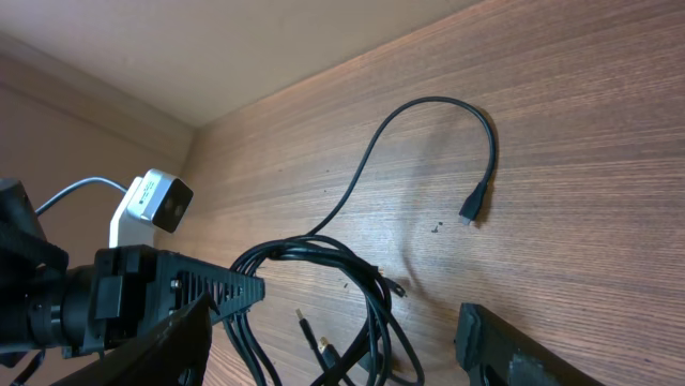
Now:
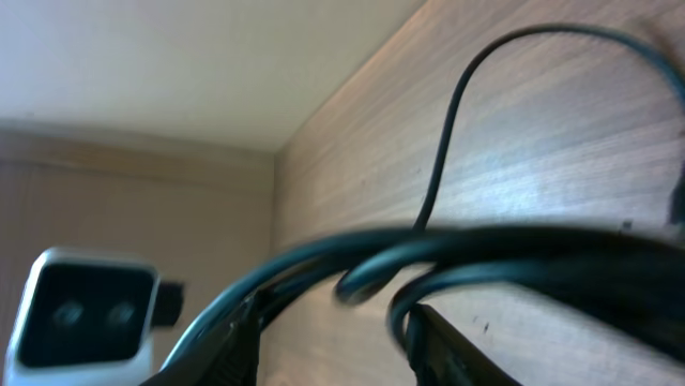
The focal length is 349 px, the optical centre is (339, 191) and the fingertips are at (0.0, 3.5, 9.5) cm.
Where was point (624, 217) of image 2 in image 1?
[439, 220]
